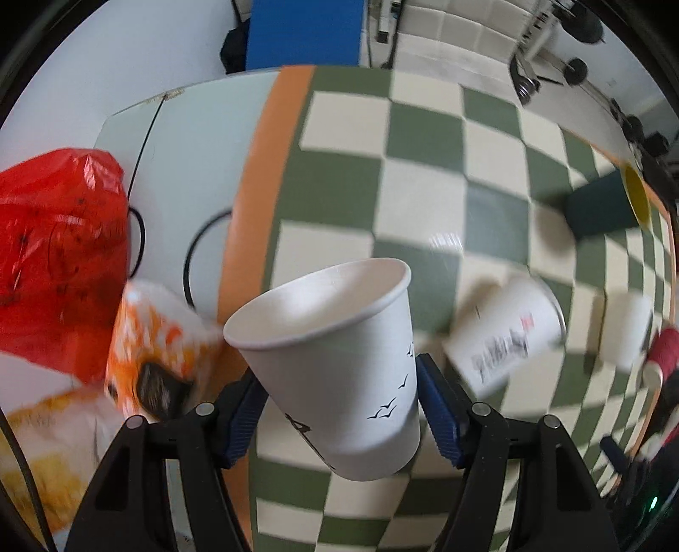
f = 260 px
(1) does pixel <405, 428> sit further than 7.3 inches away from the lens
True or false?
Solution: false
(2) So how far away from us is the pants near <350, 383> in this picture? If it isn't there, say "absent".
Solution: absent
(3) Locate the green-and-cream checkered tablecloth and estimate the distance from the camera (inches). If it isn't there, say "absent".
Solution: <416, 140>, 8 inches
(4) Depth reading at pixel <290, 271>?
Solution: around 8 inches
